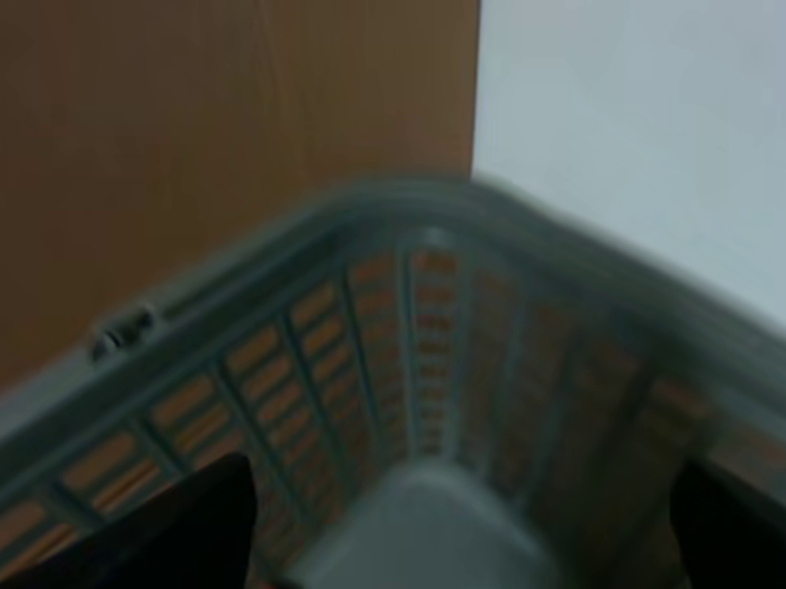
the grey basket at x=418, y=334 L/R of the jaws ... left
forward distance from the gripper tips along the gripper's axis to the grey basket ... 8.9 in
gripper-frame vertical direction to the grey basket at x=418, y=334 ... down
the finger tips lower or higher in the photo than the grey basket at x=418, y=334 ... lower
